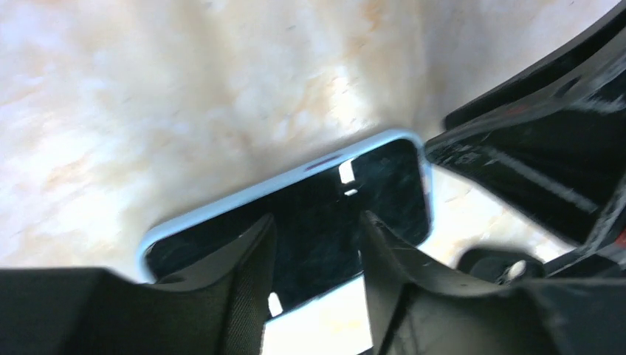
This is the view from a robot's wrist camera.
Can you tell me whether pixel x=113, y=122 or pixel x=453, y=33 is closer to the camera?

pixel x=113, y=122

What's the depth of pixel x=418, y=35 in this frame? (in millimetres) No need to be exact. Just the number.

160

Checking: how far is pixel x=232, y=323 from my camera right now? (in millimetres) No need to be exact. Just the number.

77

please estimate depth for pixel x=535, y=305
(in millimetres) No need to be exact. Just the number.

35

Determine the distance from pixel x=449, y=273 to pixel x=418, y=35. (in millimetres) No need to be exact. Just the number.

125

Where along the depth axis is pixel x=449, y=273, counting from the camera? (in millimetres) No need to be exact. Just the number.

82

